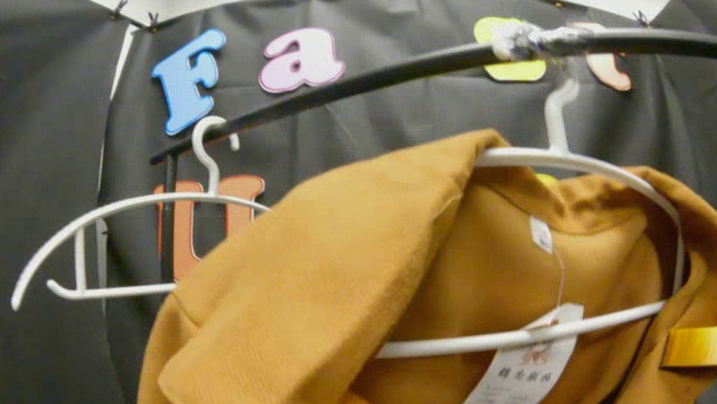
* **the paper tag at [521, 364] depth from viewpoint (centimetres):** 14.4
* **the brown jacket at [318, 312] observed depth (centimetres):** 9.1
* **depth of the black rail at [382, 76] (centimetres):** 19.7
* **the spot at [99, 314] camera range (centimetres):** 62.9
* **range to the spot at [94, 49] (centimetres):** 68.0
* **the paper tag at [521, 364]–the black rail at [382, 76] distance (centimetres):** 19.7
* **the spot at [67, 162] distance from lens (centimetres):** 61.3
